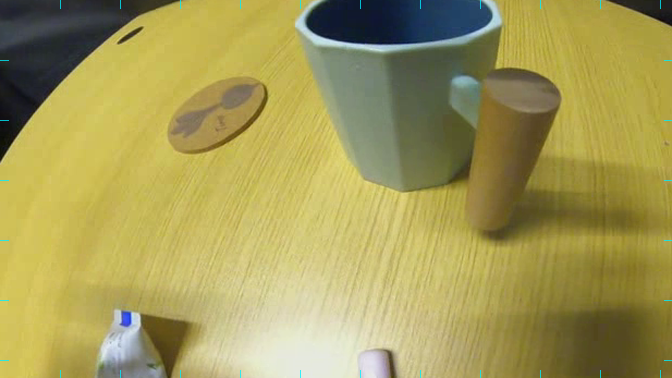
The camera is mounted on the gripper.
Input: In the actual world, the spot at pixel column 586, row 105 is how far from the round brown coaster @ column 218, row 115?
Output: 10.2 inches
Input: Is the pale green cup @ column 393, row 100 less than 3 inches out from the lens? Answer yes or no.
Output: no
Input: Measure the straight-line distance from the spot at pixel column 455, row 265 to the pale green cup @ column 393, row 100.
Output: 3.5 inches
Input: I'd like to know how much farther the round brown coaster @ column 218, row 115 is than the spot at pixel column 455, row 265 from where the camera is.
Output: 3.9 inches
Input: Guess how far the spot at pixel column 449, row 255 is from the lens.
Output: 6.1 inches
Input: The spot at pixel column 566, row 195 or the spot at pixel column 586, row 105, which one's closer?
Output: the spot at pixel column 566, row 195
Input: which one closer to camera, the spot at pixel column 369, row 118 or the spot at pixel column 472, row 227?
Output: the spot at pixel column 369, row 118
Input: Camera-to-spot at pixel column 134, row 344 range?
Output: 5.3 inches
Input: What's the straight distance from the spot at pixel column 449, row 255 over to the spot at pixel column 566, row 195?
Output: 3.0 inches
